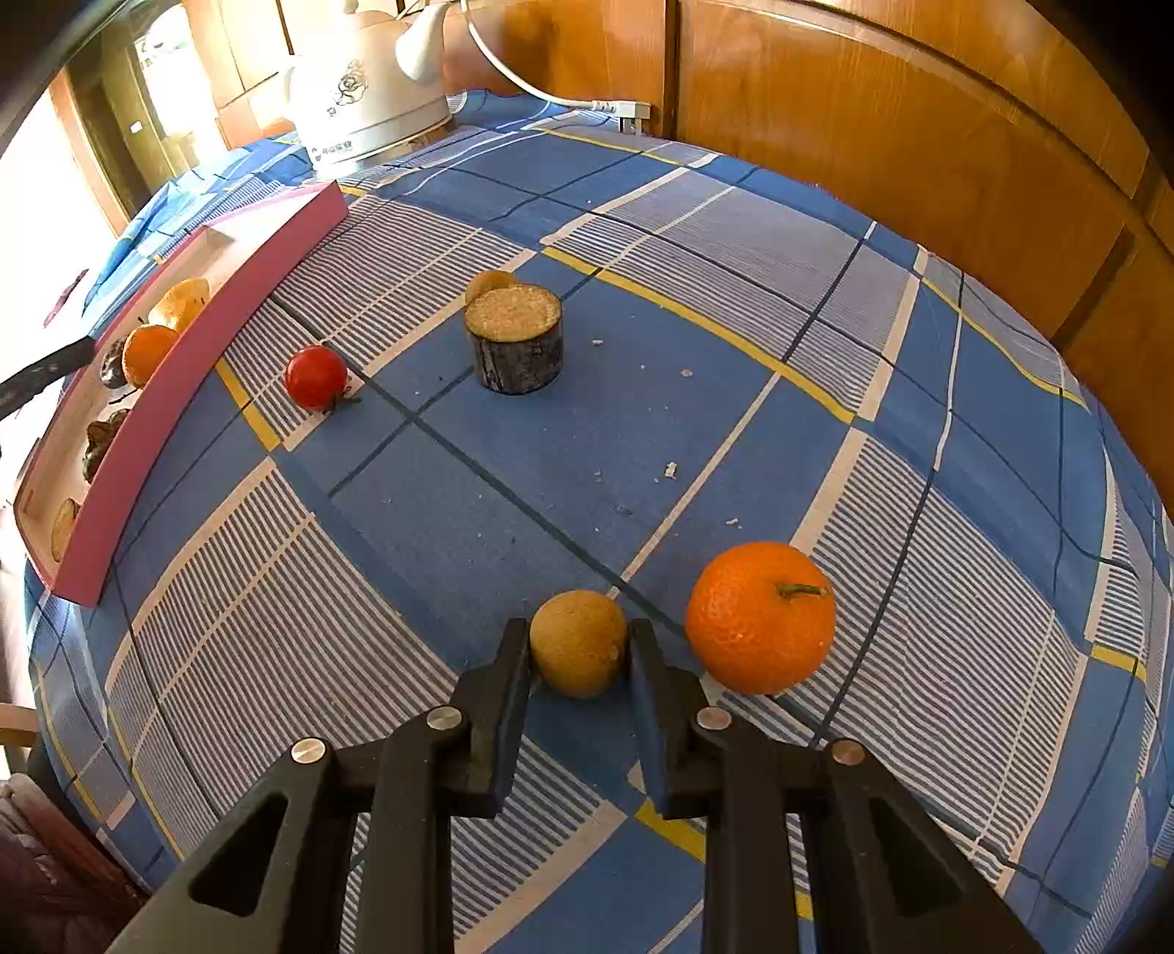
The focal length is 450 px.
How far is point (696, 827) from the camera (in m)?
0.095
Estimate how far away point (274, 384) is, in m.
0.164
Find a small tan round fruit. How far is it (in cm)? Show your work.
Location: (577, 630)
Edges: (530, 644), (624, 644)
Size in the image = 624 - 530 = 94 px
True size ≈ 2.2 cm
Depth = focal length * true size / size in the image = 450 * 2.2 / 94 = 10.5 cm
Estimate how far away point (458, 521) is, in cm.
13.7
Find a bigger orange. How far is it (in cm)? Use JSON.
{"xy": [760, 617], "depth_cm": 9.3}
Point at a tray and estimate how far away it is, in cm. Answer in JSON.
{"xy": [271, 246], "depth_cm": 18.0}
